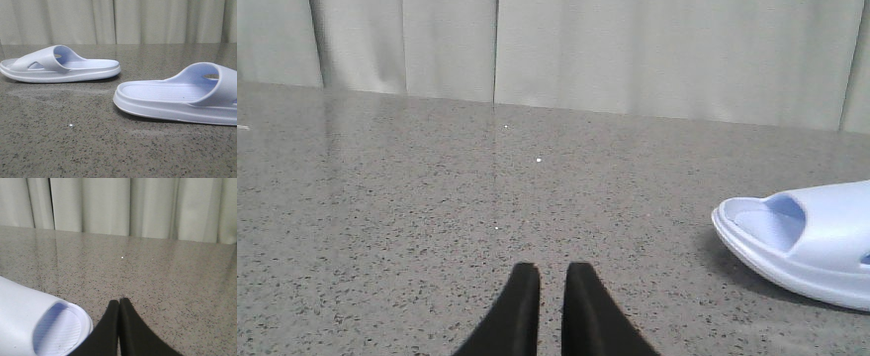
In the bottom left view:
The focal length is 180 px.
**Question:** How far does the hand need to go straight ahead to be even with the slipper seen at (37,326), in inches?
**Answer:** About 1.6 inches, forward only.

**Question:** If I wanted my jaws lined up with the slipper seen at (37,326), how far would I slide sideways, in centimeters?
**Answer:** Approximately 7.6 centimeters to the left.

